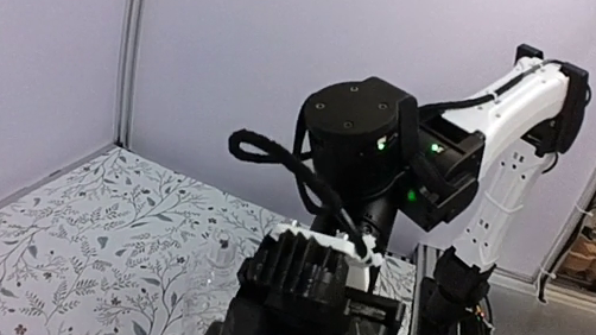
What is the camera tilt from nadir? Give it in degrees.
63°
